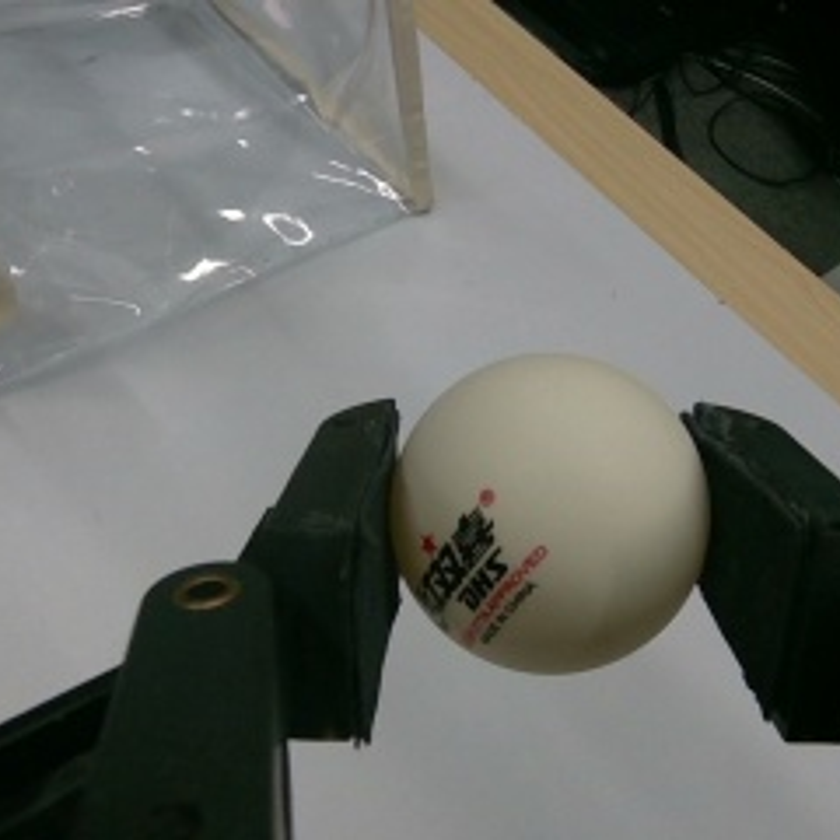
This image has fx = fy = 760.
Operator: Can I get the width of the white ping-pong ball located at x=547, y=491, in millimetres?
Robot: 34 millimetres
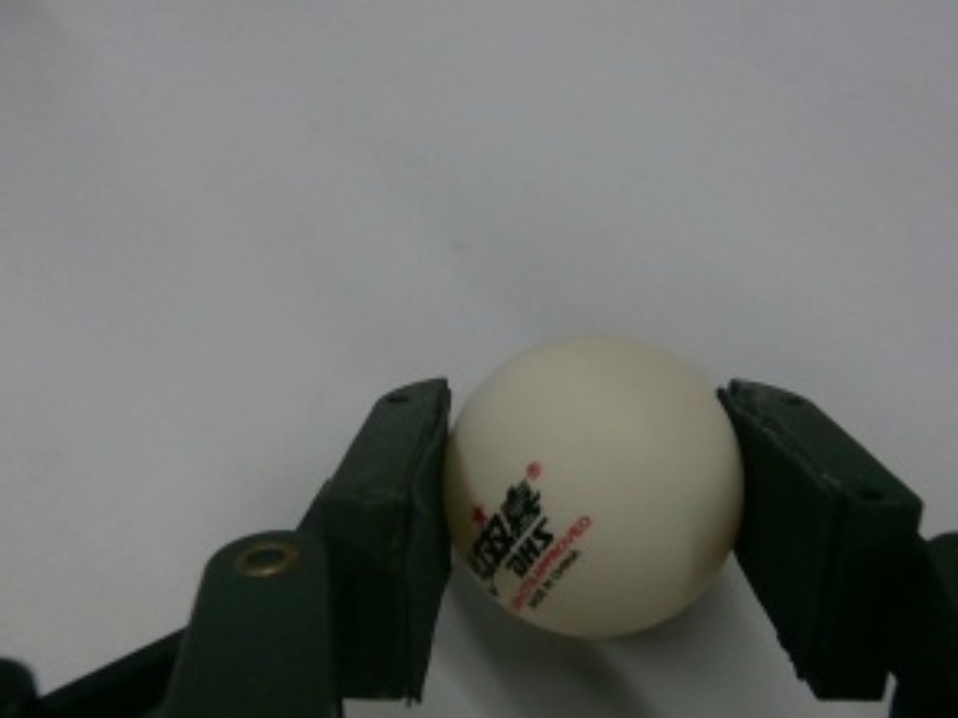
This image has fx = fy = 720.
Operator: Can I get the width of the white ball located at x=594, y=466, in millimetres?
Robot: 34 millimetres
